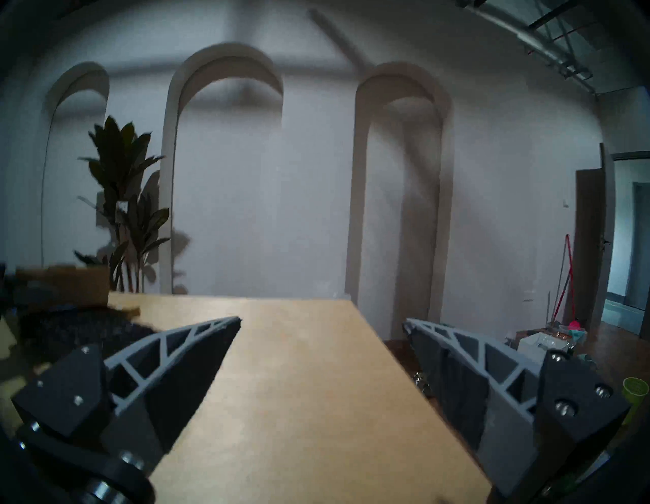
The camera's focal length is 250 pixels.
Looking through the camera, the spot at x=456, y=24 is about 1678 mm away.
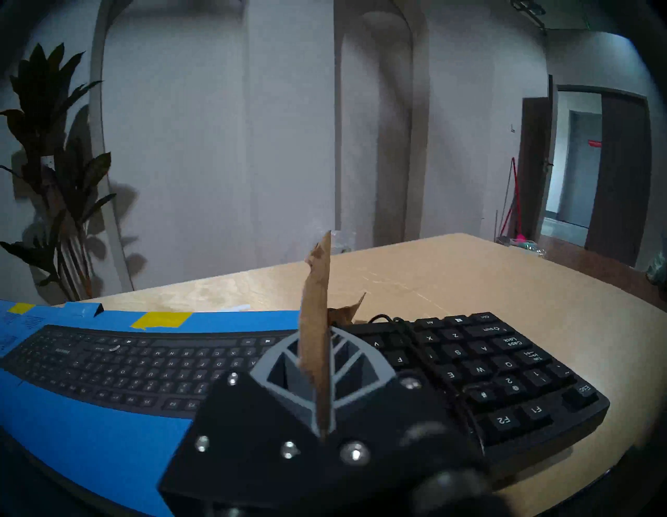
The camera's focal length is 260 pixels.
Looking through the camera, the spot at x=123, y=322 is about 240 mm away.
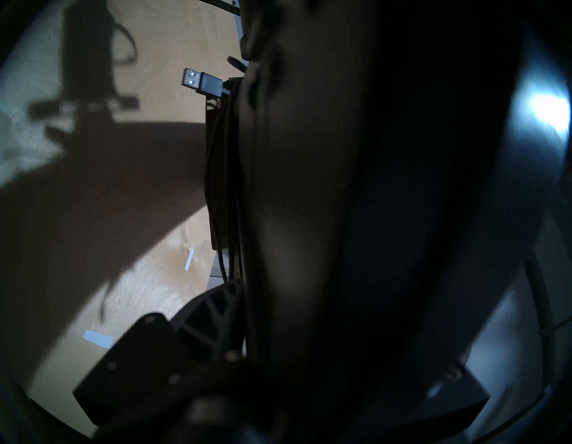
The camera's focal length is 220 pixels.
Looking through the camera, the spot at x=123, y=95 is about 228 mm away.
